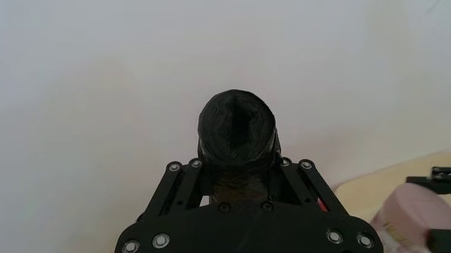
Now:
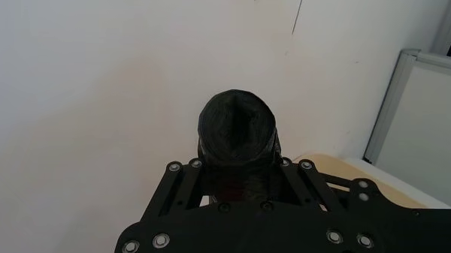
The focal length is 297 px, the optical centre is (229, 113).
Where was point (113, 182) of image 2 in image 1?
[316, 130]
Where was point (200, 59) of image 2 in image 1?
[379, 56]
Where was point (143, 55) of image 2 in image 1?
[349, 50]
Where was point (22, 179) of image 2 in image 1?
[281, 114]
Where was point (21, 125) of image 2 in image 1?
[290, 82]
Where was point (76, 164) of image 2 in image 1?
[304, 111]
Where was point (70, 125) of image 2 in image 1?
[308, 87]
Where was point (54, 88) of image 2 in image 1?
[307, 64]
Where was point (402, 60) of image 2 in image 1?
out of view
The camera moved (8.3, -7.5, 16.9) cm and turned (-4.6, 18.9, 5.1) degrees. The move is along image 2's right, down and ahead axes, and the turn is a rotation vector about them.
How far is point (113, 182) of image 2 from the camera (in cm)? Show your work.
In image 1: (316, 130)
Lens distortion: small
Corrected for the turn = (316, 130) rotated by (4.6, -18.9, -5.1) degrees = (216, 103)
Disparity in x = 216 - 113 = 103 px
Pixels from centre = 216 - 229 = -13 px
Depth = (focal length * move right - pixels from centre * move ahead) / disparity = (297 * 8.3 - (-13) * 16.9) / 103 = (2465.1 - (-219.7)) / 103 = 2684.8 / 103 = 26.1 cm
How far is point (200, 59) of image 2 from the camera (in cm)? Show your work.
In image 1: (379, 56)
Lens distortion: small
Corrected for the turn = (379, 56) rotated by (4.6, -18.9, -5.1) degrees = (266, 30)
Disparity in x = 266 - 200 = 66 px
Pixels from centre = 266 - 229 = 37 px
Depth = (focal length * move right - pixels from centre * move ahead) / disparity = (297 * 8.3 - 37 * 16.9) / 66 = (2465.1 - 625.3) / 66 = 1839.8 / 66 = 27.9 cm
